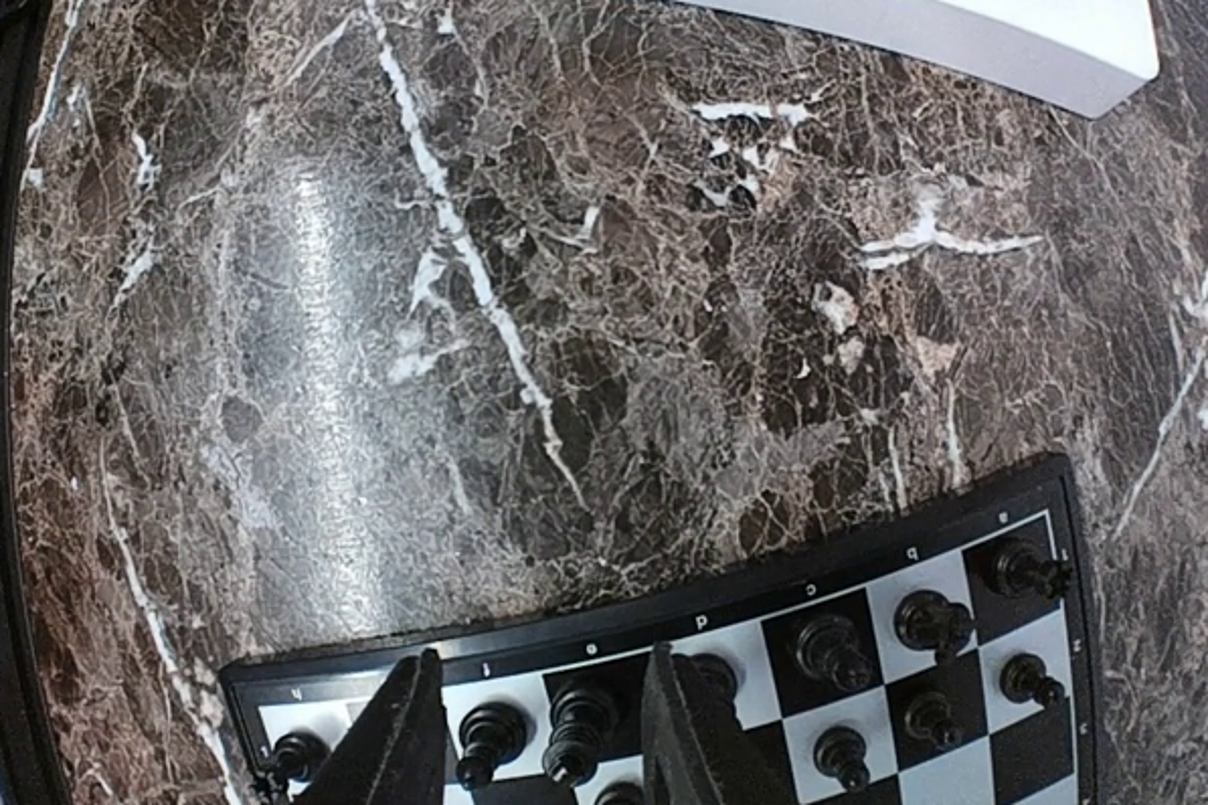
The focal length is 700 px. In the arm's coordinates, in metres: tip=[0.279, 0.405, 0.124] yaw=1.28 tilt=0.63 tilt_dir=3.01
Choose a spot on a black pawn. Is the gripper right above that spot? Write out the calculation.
Black pawn: pixel (1026, 682)
Spot straight below the gripper: (587, 571)
Offset right in the picture ≈ 0.132 m
Offset up in the picture ≈ -0.039 m
Picture right, in the arm's axes = (cos(yaw), sin(yaw)) = (cos(1.28), sin(1.28)) = (0.287, 0.958)
Picture up, in the arm's axes = (-sin(yaw), cos(yaw)) = (-0.958, 0.287)
Move = offset right × picture right + offset up × picture up = 0.132 × (0.287, 0.958) + (-0.039) × (-0.958, 0.287) = (0.075, 0.115) m
New position = tip + move = (0.279, 0.405) + (0.075, 0.115) = (0.354, 0.520) m
Length of the move = √(0.075² + 0.115²) = 0.137 m
Lined up (within 0.02 m)? 0.137 ≥ 0.02, so no
